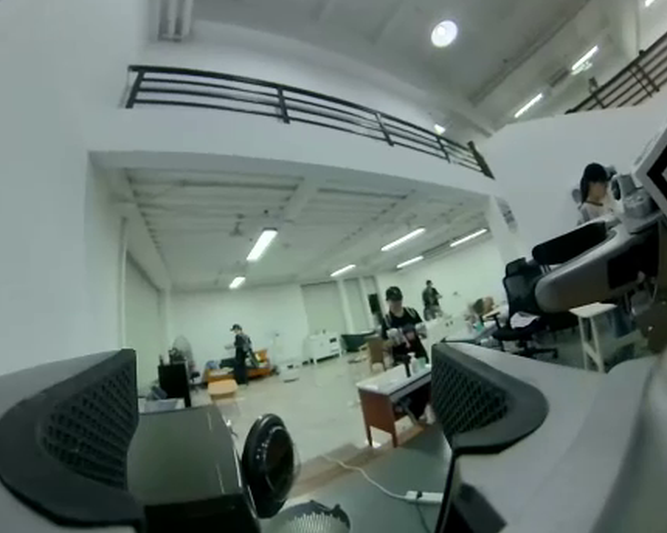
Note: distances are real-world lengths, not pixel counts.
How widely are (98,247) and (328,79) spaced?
3919 mm

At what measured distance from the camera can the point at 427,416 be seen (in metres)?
1.956

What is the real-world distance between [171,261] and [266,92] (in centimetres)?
359.6

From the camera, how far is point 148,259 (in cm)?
317.6

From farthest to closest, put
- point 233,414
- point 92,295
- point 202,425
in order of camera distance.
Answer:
point 233,414 > point 92,295 > point 202,425

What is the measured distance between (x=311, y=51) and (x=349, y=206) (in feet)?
8.577

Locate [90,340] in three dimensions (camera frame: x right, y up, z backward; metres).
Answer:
(-1.612, -0.577, -1.074)

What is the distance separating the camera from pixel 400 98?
13.673 ft

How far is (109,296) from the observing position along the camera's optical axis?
4.922 ft

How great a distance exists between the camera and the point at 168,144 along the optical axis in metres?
1.275

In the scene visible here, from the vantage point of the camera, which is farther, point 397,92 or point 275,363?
point 275,363

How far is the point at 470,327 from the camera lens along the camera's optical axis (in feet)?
8.914

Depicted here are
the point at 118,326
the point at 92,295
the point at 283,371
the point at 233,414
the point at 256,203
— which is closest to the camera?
the point at 92,295

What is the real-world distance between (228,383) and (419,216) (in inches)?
190.26

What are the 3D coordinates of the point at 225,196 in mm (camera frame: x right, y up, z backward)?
(-1239, 814, -2439)

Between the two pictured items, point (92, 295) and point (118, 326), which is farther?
point (118, 326)

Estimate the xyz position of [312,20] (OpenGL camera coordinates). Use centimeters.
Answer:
(-14.3, 397.5, -263.0)

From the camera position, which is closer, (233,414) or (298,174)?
(298,174)

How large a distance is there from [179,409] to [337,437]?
7.404 feet

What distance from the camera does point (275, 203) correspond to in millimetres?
2887

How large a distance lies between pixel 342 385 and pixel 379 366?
880mm

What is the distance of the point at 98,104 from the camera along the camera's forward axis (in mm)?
918

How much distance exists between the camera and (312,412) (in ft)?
10.759
